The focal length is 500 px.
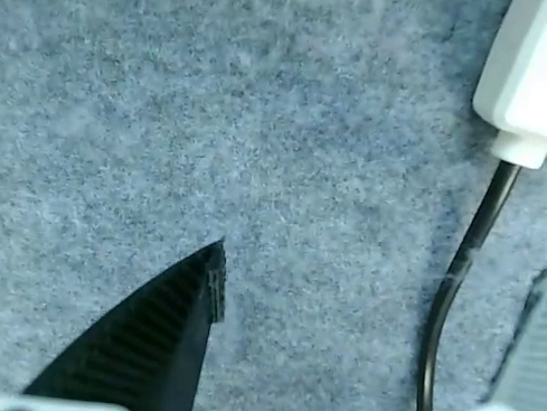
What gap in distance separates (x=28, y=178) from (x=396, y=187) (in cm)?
10.9

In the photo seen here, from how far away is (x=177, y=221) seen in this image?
150 mm

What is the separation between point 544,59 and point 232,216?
0.086 meters

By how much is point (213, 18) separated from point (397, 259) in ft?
0.283

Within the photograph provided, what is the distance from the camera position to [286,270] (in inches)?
6.13

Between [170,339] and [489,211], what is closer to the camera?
[170,339]

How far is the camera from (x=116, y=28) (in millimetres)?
130

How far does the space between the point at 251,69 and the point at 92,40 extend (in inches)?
1.69

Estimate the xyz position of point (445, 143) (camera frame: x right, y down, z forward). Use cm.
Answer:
(4.6, -1.7, 13.9)

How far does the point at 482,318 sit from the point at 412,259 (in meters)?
0.030

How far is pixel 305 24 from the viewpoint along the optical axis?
12.8cm

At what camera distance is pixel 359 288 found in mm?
158

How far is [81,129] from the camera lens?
0.467 ft

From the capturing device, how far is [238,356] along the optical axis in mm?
169

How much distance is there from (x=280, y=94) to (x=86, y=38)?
54mm

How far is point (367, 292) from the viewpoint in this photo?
15.8 centimetres

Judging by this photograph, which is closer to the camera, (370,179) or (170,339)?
(170,339)

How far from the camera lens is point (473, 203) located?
5.76 inches

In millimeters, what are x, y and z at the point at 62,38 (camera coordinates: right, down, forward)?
(-57, -45, 132)

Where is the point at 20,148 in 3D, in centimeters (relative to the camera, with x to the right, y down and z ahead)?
(-7.5, -1.7, 14.6)

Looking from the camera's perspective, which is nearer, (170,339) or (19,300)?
(170,339)

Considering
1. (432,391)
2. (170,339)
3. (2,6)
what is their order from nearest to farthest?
(170,339)
(2,6)
(432,391)

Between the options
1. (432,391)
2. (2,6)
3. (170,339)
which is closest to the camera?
(170,339)
